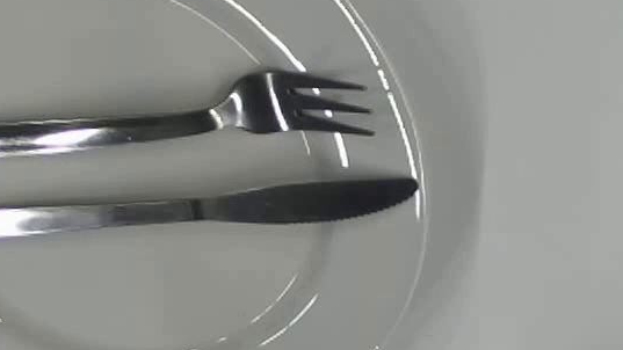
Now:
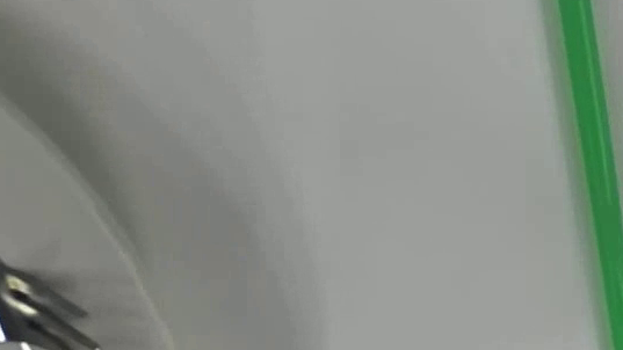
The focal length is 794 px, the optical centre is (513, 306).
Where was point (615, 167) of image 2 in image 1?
out of view
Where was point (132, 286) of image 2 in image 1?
[383, 71]
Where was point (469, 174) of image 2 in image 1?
out of view
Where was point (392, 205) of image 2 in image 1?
[536, 3]
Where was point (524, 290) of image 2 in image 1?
out of view
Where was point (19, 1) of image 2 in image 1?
out of view
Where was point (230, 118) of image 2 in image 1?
out of view
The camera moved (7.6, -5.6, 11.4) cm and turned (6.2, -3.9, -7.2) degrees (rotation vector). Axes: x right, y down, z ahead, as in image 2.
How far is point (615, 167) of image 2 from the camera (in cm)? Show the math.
Match in image 1: out of view, so can't triangulate
Depth by eye ≈ 20.6 cm
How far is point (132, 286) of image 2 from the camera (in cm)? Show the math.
Match in image 1: (383, 71)
Lens distortion: small
Without the rotation = (383, 71) rotated by (-6.2, 3.9, 7.2) degrees = (465, 153)
Shift in x = 465 - 132 = 333 px
Pixels from centre = 465 - 513 = -48 px
Depth = (focal length × move right - pixels from centre × move ahead) / shift = (794 × 7.6 - (-48) × 11.4) / 333 = (6034.4 - (-547.2)) / 333 = 6581.6 / 333 = 19.8 cm
